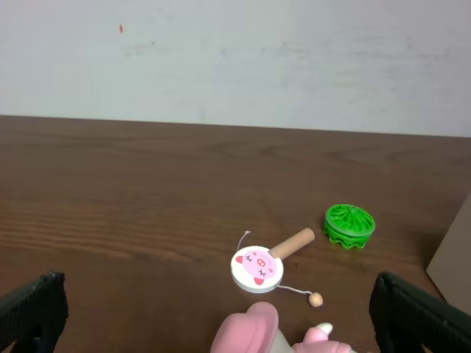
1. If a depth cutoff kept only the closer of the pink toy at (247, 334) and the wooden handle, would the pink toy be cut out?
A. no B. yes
A
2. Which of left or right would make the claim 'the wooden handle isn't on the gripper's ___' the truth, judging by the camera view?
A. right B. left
B
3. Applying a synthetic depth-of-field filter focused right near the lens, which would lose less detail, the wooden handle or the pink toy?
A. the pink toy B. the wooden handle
A
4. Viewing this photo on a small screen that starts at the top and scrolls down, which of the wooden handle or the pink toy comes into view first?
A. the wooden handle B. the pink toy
A
